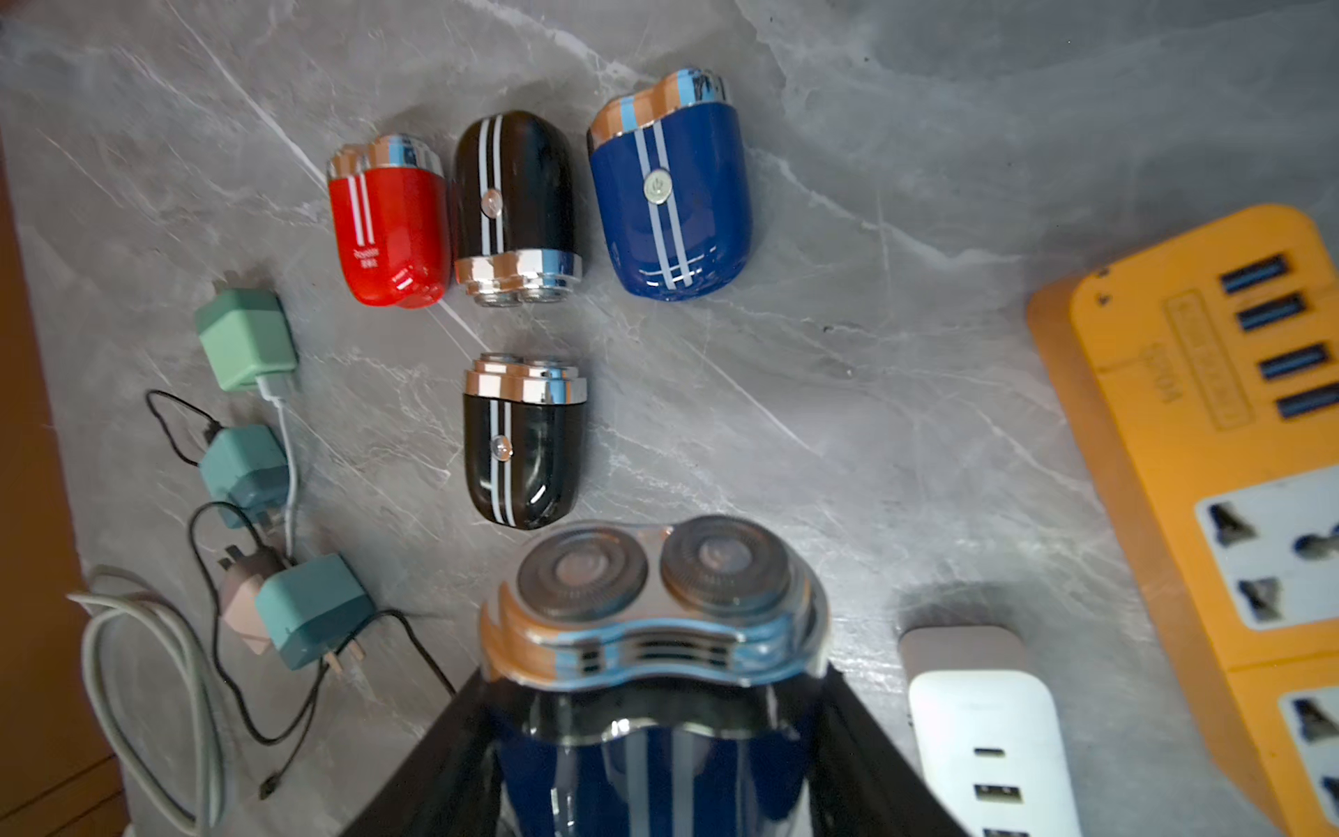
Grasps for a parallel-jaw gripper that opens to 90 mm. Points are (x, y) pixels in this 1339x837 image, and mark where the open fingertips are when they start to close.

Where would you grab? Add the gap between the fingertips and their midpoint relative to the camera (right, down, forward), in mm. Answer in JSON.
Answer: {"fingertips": [[521, 331], [538, 110]], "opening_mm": 89, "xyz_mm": [-56, -77, 210]}

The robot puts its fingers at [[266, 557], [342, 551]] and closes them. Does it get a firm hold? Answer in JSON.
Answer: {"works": false, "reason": "off_balance"}

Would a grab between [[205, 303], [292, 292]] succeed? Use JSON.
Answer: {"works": false, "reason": "off_balance"}

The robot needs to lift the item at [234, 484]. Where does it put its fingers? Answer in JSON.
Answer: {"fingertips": [[225, 424], [319, 439]]}

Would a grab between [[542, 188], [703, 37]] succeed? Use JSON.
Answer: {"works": false, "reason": "slips"}

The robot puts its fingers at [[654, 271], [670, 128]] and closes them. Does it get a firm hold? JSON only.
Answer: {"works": false, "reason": "too_narrow"}

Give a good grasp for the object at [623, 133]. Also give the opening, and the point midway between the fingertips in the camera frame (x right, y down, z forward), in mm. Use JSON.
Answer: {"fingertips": [[632, 308], [737, 77]], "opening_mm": 88, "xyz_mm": [11, -76, 185]}

